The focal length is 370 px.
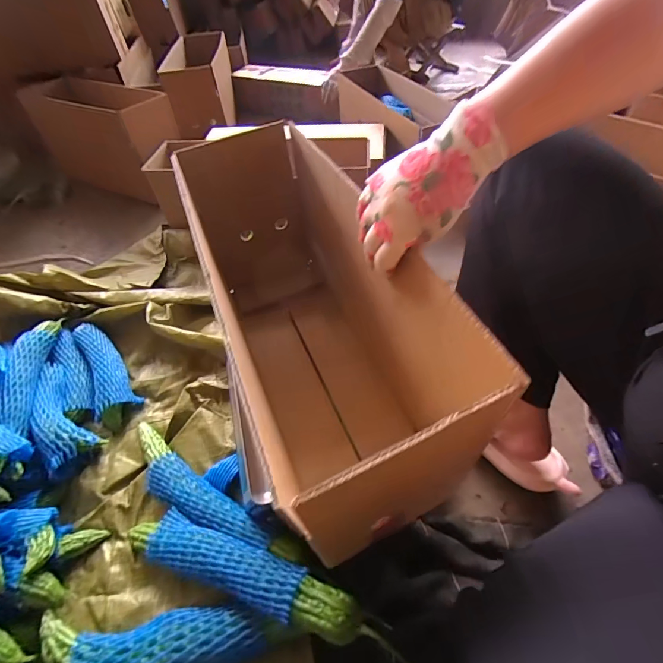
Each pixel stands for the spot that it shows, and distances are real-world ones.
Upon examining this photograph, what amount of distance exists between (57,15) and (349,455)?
1.47m

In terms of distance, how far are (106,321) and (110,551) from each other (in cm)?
44.7

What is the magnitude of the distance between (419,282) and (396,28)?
149.1cm

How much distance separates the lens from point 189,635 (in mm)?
432

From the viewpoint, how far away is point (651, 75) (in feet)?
0.90

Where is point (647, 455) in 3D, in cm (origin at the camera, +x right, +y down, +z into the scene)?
(26.0, 10.2, 30.1)

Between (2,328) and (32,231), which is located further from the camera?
(32,231)

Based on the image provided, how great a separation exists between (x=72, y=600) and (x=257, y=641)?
28.0cm

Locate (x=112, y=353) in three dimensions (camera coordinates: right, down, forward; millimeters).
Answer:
(-438, 45, 732)

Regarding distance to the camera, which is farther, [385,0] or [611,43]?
[385,0]

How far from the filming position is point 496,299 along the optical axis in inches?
22.99

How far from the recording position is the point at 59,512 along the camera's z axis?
556mm

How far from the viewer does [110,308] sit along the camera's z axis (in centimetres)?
77.4

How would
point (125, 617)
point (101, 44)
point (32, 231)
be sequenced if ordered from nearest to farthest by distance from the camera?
point (125, 617), point (32, 231), point (101, 44)

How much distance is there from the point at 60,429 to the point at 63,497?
107mm

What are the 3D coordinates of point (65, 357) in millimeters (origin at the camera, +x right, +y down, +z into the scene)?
(-523, 52, 717)

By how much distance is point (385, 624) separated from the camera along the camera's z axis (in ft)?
1.45

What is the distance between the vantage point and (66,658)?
0.43 m

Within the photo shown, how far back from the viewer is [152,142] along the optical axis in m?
1.00

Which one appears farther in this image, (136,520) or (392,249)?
(136,520)

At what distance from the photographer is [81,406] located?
0.66 meters

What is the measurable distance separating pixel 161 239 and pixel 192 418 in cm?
52.7

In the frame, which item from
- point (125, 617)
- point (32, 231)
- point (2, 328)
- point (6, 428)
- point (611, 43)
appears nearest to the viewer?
point (611, 43)
